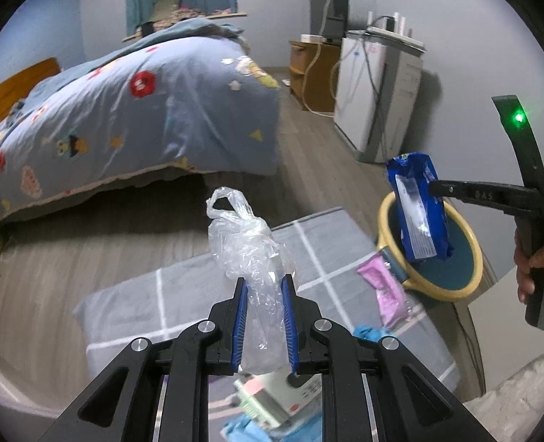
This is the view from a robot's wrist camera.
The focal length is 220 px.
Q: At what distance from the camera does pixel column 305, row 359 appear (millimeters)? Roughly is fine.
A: Somewhere near 62mm.
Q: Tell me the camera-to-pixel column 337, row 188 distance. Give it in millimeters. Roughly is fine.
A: Pixel column 337, row 188 sits about 818mm away.
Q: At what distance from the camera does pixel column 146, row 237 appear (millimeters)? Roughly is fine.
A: It's about 645mm away.
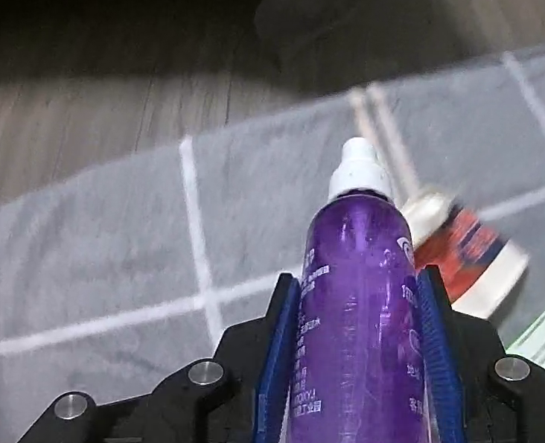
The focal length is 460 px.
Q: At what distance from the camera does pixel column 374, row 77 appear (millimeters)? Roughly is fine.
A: Somewhere near 597mm.
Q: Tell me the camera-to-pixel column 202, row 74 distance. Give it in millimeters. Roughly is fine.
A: Pixel column 202, row 74 sits about 617mm away.
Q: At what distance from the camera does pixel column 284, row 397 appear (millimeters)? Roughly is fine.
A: It's about 87mm away.
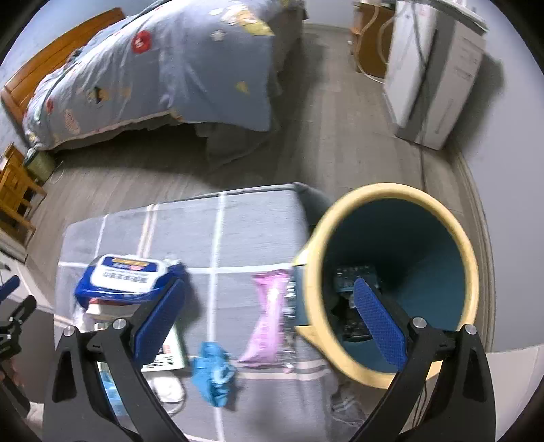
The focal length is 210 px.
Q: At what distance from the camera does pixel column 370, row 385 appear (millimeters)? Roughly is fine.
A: Somewhere near 144mm.
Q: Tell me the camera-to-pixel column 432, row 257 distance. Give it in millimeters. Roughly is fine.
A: Pixel column 432, row 257 sits about 267mm away.
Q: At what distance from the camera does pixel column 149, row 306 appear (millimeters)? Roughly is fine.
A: It's about 77mm away.
